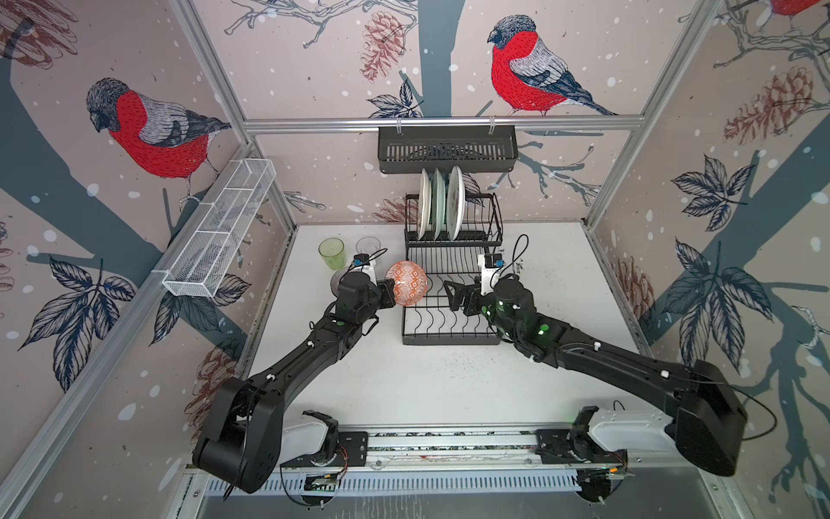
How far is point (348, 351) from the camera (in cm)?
64.8
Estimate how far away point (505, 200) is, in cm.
120.9
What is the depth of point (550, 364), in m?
0.581
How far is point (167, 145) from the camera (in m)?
0.707
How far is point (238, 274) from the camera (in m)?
0.957
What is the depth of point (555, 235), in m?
1.209
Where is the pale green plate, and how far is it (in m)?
(438, 193), 0.779 m
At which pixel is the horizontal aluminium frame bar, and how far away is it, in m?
(250, 124), 0.944 m
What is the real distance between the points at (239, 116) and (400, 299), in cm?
70.8
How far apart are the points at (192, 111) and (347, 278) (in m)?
0.577
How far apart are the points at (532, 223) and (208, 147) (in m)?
1.100
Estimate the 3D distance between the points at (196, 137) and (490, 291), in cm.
82.0
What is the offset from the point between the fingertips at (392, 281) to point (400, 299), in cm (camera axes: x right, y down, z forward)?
2.6, 4.6, -2.8
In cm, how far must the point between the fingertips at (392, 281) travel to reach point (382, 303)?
10.5
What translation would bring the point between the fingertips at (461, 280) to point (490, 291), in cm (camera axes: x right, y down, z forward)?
5.5, 1.6, -8.9
